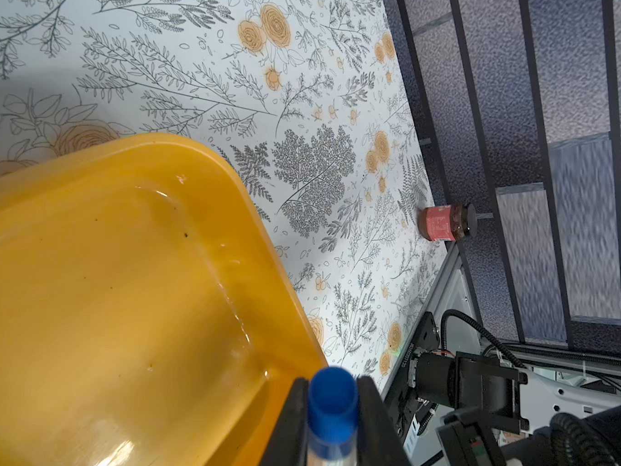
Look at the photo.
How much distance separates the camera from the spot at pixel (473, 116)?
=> Somewhere near 0.534 m.
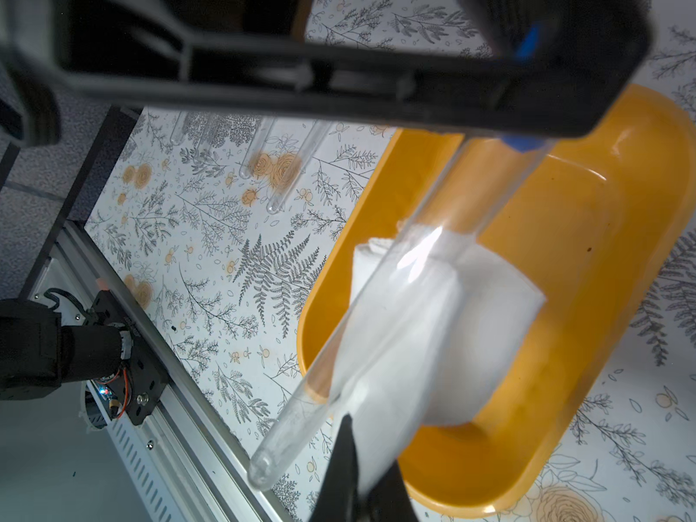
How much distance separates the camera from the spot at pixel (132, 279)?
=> Somewhere near 0.431 m.
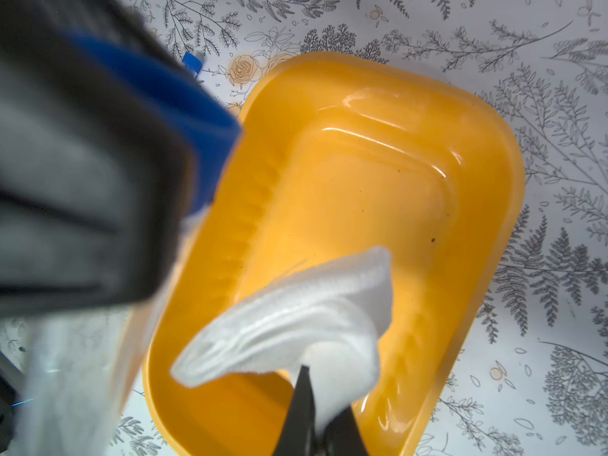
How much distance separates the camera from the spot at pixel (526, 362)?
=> Somewhere near 0.165 m.
